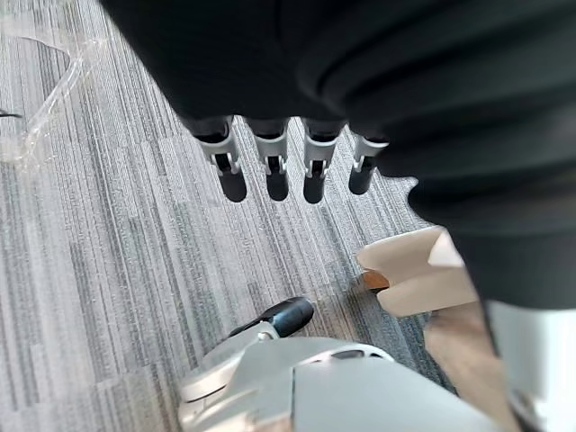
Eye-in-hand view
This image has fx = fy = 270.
Input: At what distance from the camera does the surface at (153, 167) appear? (Unit: mm)
Output: The depth is 596 millimeters.
Input: Along the viewing direction, how far away is the surface at (87, 130)? (Unit: mm)
Output: About 589 millimeters from the camera.
Input: Where along the depth axis is the surface at (195, 71), counting from the camera? (Unit: mm)
Output: The surface at (195, 71) sits about 73 millimeters away.
Input: Not the pixel distance, the real one: how far is the surface at (235, 377) from the surface at (553, 363)? (Unit: mm)
Output: Just about 200 millimeters.
Input: How much farther than the surface at (553, 363) is the surface at (235, 377) from the camera? (Unit: mm)
Output: Depth difference is 139 millimeters.
Input: How far does the surface at (157, 373) lie from the point of view of this shot? (Unit: mm)
Output: About 514 millimeters.
Input: If I drew a straight line from the surface at (195, 71) to the surface at (157, 373), how long would it be? (Unit: mm)
Output: It comes to 593 millimeters.
